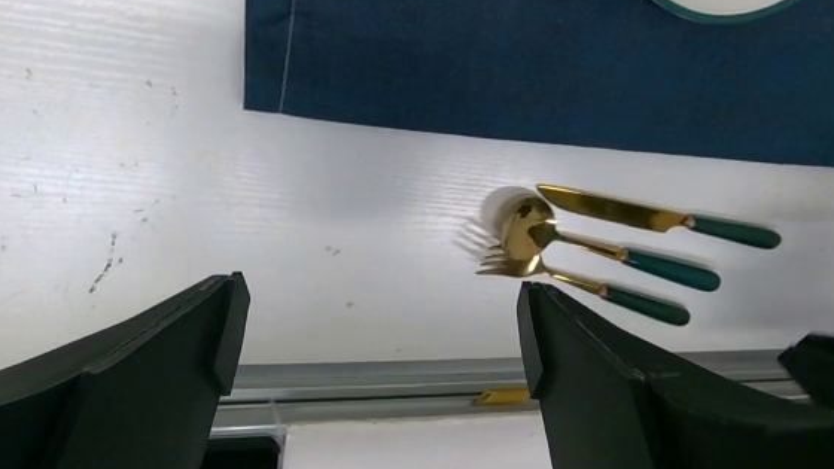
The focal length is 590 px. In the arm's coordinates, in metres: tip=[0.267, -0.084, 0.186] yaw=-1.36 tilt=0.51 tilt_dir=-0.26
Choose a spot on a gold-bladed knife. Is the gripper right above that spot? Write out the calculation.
Gold-bladed knife: pixel (638, 215)
Where the gripper would land: (309, 120)
Error right in the picture ≈ 0.209 m
Error up in the picture ≈ -0.073 m
Picture right, in the arm's axes = (cos(yaw), sin(yaw)) = (cos(-1.36), sin(-1.36)) = (0.209, -0.978)
Picture up, in the arm's axes = (-sin(yaw), cos(yaw)) = (0.978, 0.209)
Move = error right * picture right + error up * picture up = 0.209 * (0.209, -0.978) + (-0.073) * (0.978, 0.209) = (-0.028, -0.220) m
Goal = tip + move = (0.267, -0.084) + (-0.028, -0.220) = (0.239, -0.304) m
Distance to move = sqrt((-0.028)^2 + (-0.220)^2) = 0.222 m
Lined up (within 0.02 m)? 0.222 >= 0.02, so no
